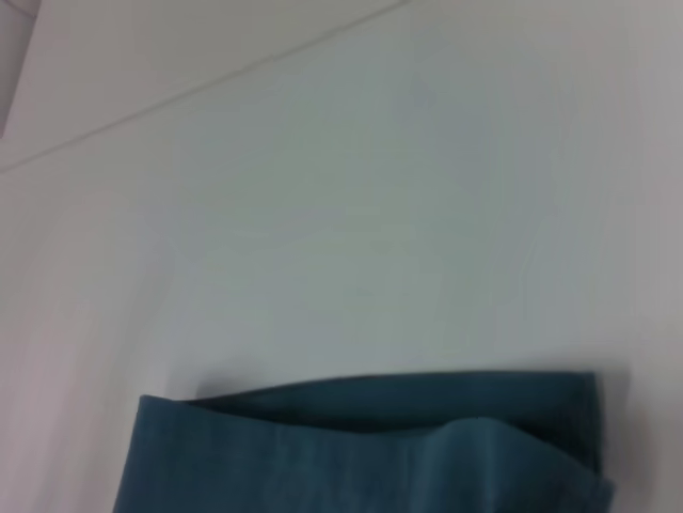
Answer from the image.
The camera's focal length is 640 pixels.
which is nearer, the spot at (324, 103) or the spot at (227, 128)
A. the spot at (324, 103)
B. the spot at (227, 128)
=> A
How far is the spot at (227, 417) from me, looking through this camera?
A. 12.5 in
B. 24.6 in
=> A
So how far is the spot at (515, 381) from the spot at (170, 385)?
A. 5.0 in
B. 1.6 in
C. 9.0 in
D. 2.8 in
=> C
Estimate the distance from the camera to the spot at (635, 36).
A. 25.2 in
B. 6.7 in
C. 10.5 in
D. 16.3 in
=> C
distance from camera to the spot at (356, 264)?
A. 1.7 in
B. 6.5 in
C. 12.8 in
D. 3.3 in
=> C
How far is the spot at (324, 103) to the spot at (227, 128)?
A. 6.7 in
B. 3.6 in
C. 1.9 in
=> B
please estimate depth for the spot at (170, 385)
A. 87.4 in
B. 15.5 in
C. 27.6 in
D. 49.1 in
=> B
